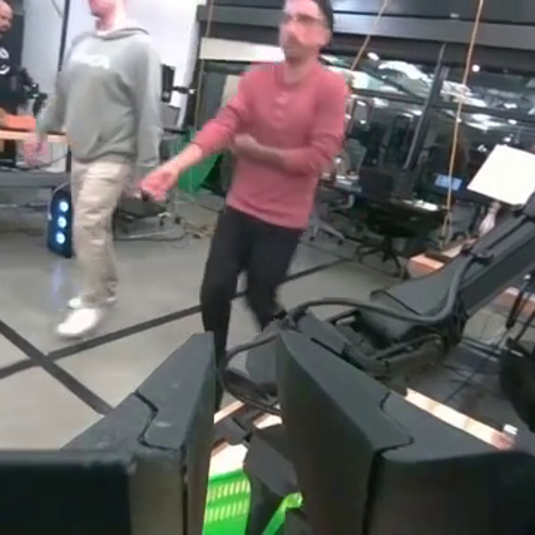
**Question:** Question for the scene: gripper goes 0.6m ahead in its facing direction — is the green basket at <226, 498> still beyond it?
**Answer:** no

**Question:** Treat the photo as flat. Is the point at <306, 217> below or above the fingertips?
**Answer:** above

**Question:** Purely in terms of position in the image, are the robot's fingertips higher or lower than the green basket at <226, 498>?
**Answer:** higher

